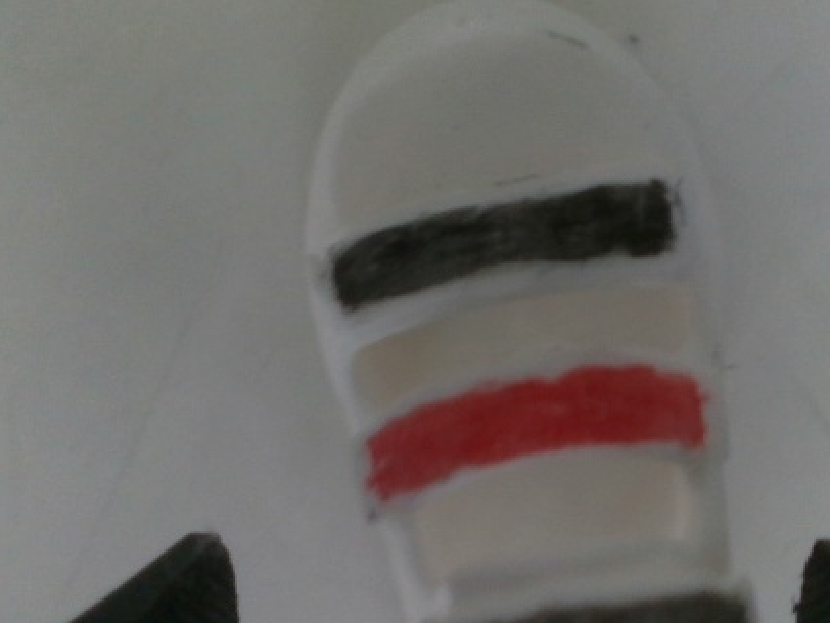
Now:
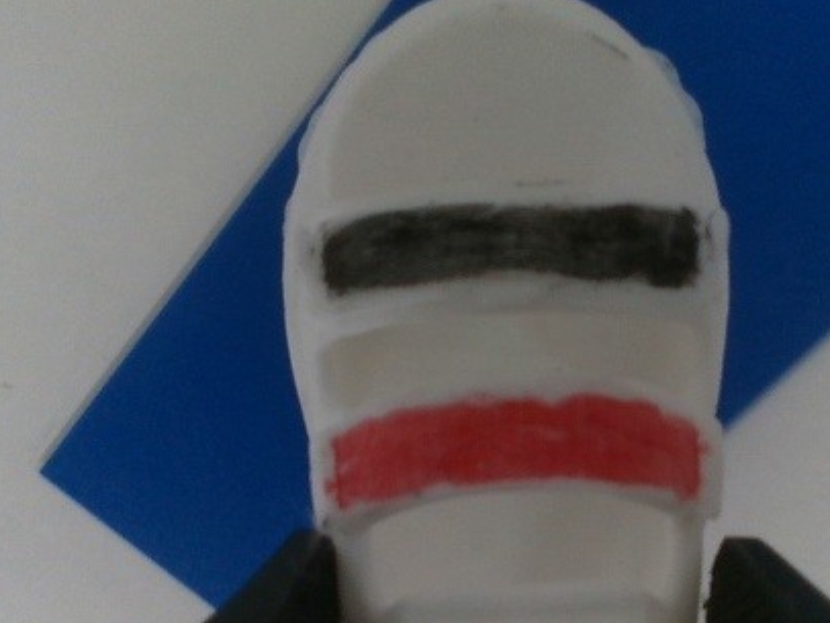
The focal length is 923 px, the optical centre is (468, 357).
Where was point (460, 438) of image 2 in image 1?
moved
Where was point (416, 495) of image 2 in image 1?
moved
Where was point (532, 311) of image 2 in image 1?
moved
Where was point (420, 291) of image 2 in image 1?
moved
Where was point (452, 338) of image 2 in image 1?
moved
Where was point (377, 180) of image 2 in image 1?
moved
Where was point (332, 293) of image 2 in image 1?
moved
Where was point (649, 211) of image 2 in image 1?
moved
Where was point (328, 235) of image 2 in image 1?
moved
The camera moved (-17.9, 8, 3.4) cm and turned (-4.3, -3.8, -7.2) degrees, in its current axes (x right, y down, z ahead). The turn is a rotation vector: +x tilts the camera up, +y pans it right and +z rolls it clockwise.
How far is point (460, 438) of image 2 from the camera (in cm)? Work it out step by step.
Match in image 1: it moved, so can't triangulate
Estimated depth ≈ 9.2 cm
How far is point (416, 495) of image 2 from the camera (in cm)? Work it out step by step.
Match in image 1: it moved, so can't triangulate
Estimated depth ≈ 9.3 cm
